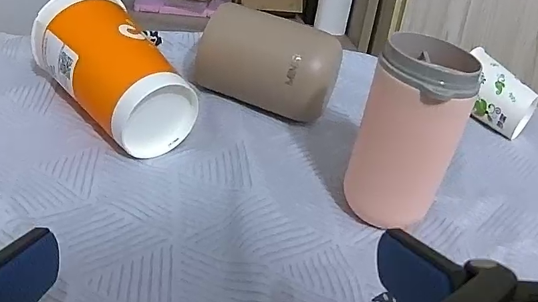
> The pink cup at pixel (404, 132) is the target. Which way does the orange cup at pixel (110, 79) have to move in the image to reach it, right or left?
right
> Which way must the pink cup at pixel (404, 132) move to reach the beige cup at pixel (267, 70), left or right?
left
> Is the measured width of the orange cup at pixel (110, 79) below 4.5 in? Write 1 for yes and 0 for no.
1
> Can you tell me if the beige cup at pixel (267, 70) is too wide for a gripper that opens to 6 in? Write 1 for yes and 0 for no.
0
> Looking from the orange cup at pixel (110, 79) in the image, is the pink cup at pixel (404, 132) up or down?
down
